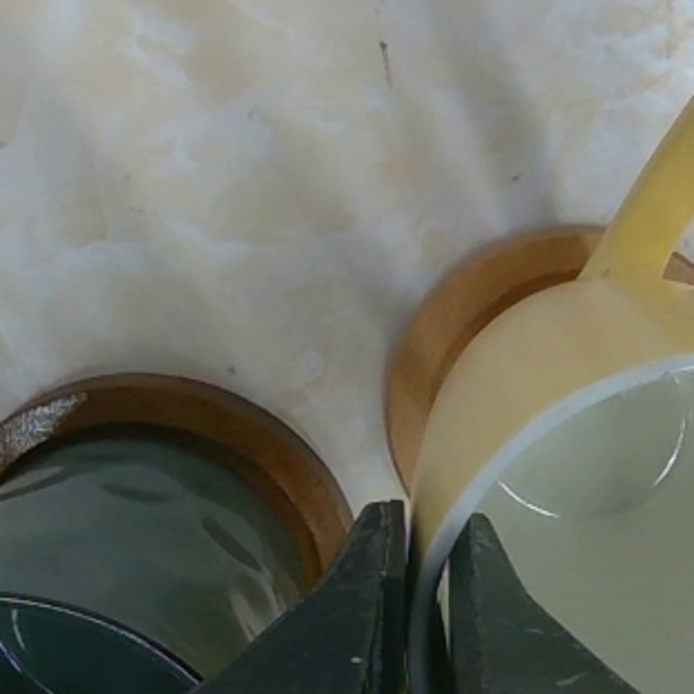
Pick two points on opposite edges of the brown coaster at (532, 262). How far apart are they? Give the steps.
Real span ≈ 6.1 cm
Edges: (386, 430), (548, 228)
Span in pixels = √((548 - 386)² + (430 - 228)²) = 259 px
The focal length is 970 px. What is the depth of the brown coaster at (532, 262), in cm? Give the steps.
Distance = focal length × real span / span in pixels = 970 × 6.1 / 259 = 22.8 cm
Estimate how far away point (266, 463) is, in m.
0.234
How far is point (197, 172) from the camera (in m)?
0.222
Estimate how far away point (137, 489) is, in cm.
20.0
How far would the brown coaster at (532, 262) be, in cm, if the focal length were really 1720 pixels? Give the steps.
Distance = focal length × real span / span in pixels = 1720 × 6.1 / 259 = 40.5 cm
